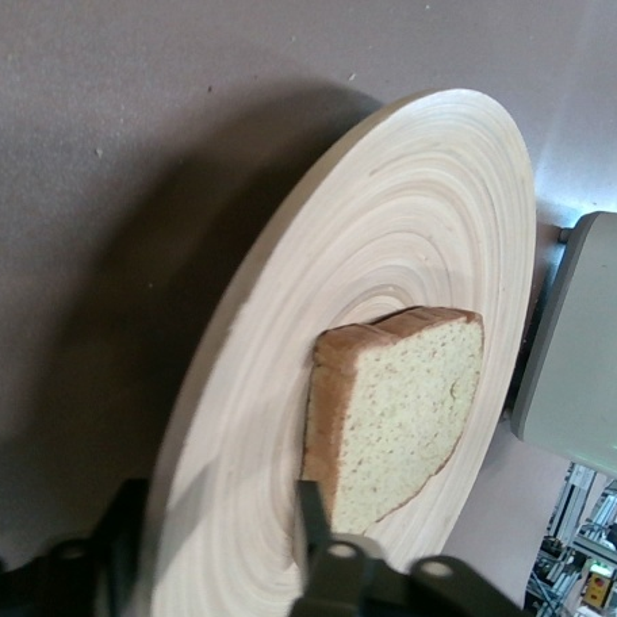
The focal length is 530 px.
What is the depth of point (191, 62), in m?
0.151
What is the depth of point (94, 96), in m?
0.133
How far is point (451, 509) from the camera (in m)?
0.365
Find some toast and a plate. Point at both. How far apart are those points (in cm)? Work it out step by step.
Toast: at (406, 406), depth ≈ 24.0 cm
Plate: at (386, 229), depth ≈ 21.1 cm
Gap across the image ≈ 7.7 cm
Depth gap = 24.0 - 21.1 = 2.9 cm
Straight-line distance = √(gap across the image² + depth gap²) = √(7.7² + 2.9²) = 8.2 cm
